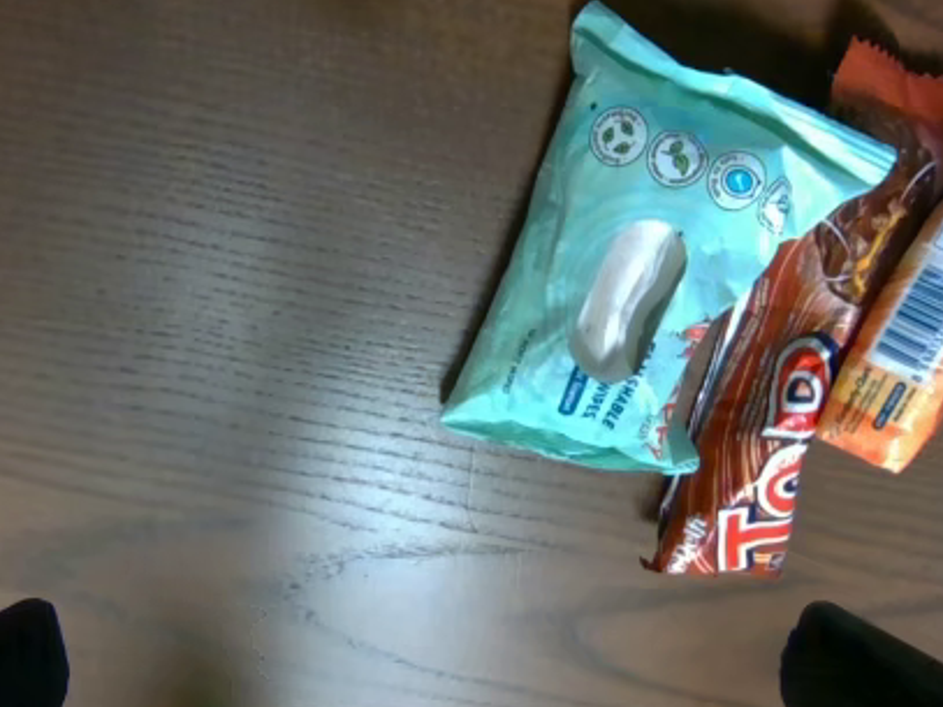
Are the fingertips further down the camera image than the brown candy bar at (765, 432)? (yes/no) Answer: Yes
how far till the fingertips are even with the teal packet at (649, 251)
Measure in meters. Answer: 0.112 m
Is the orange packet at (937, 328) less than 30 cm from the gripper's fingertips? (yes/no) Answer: Yes
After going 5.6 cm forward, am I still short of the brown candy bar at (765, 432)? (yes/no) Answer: Yes
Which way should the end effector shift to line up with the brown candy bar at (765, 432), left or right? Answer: Right
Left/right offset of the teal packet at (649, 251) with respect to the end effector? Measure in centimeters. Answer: Right by 5.8 cm
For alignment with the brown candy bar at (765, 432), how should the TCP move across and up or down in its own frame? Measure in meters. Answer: Right by 0.102 m, then down by 0.040 m
